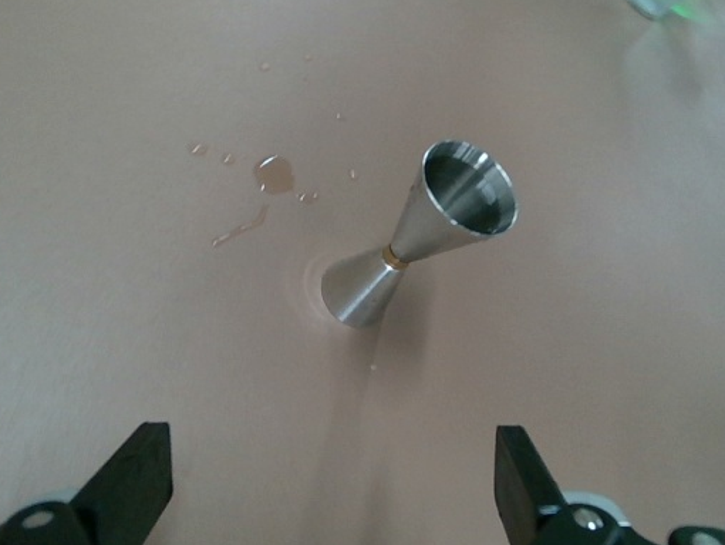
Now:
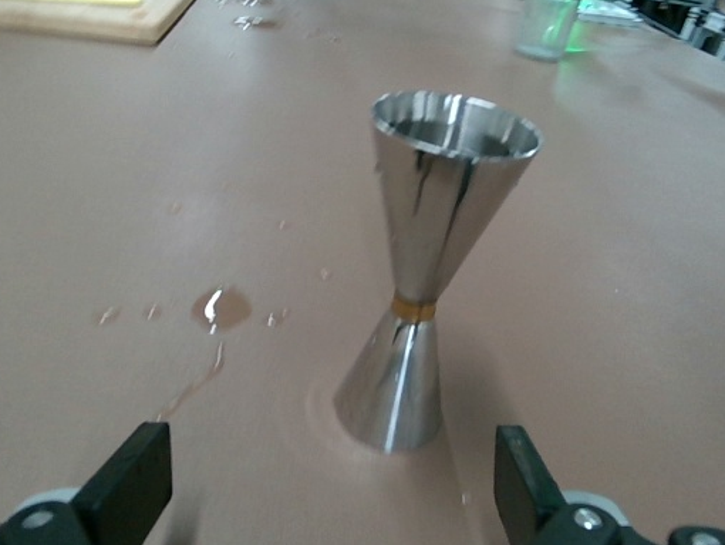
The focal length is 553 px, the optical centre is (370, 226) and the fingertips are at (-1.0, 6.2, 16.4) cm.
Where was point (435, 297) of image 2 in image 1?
[411, 261]
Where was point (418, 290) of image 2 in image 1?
[403, 252]
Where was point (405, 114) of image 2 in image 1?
[446, 152]
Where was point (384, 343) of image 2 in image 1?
[369, 265]
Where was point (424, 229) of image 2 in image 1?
[427, 221]
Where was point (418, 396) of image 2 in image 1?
[373, 303]
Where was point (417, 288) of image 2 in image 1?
[403, 250]
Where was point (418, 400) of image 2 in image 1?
[372, 304]
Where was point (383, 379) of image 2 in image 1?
[357, 283]
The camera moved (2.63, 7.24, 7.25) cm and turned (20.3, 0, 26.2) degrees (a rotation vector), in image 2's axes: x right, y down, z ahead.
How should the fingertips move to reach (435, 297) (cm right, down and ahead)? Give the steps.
In image 1: (411, 261)
Lens distortion: small
Corrected for the turn = (411, 261) rotated by (-20.3, 0, -26.2) degrees = (473, 439)
Parallax in y = 439 − 297 = 142 px
Pixels from centre = 439 − 226 = 213 px
Depth = (focal length × move down − pixels from centre × move ahead) ÷ parallax = (553 × 7.24 − 213 × 7.25) ÷ 142 = (4003.72 − 1544.25) ÷ 142 = 2459.47 ÷ 142 = 17.3 cm
Right of the camera = (x − centre x) × depth ÷ focal length = (435 − 370) × 17.3 ÷ 553 = 2.0 cm
Down from the camera = (y − centre y) × depth ÷ focal length = (297 − 226) × 17.3 ÷ 553 = 2.2 cm
From the fingertips = (right, down, depth) − fingertips = (2.0, 2.2, 17.3) − (-1.0, 6.2, 16.4) = (3.0, -4.0, 0.9) cm
Is that point where the fingertips would close? no
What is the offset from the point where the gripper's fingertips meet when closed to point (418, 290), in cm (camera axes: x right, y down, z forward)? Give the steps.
In image 1: (403, 252)
Lens distortion: small
Corrected for the turn = (403, 252) rotated by (-20.3, 0, -26.2) degrees = (461, 434)
Parallax in y = 434 − 290 = 144 px
Pixels from centre = 434 − 226 = 208 px
Depth = (focal length × move down − pixels from centre × move ahead) ÷ parallax = (553 × 7.24 − 208 × 7.25) ÷ 144 = (4003.72 − 1508) ÷ 144 = 2495.72 ÷ 144 = 17.3 cm
Right of the camera = (x − centre x) × depth ÷ focal length = (418 − 370) × 17.3 ÷ 553 = 1.5 cm
Down from the camera = (y − centre y) × depth ÷ focal length = (290 − 226) × 17.3 ÷ 553 = 2.0 cm
From the fingertips = (right, down, depth) − fingertips = (1.5, 2.0, 17.3) − (-1.0, 6.2, 16.4) = (2.5, -4.2, 0.9) cm
Is that point where the fingertips would close? no
